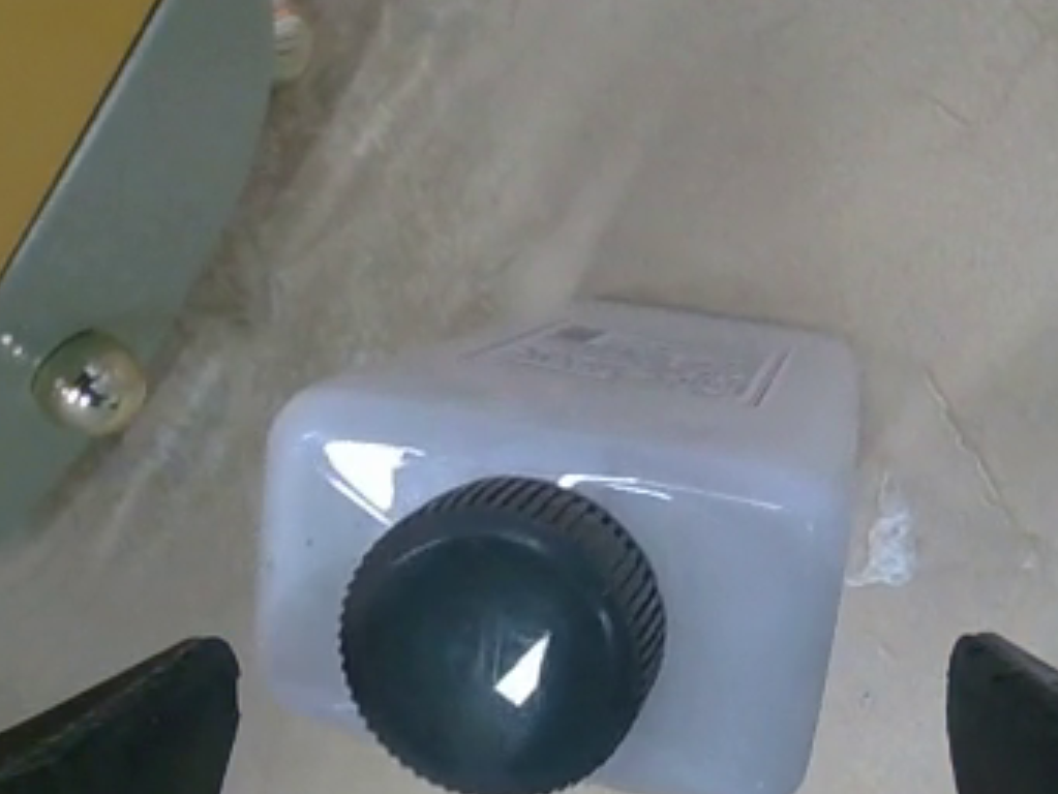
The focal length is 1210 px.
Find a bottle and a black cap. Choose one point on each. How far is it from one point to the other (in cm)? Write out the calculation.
Bottle: pixel (553, 541), depth ≈ 12.9 cm
Black cap: pixel (504, 618), depth ≈ 13.0 cm
Difference in the image plane ≈ 1.0 cm
Depth difference = 13.0 - 12.9 = 0.1 cm
Distance = √(difference in the image plane² + depth difference²) = √(1.0² + 0.1²) = 1.0 cm
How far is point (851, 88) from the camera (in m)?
0.284
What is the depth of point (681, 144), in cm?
29.3
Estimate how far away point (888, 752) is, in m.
0.316
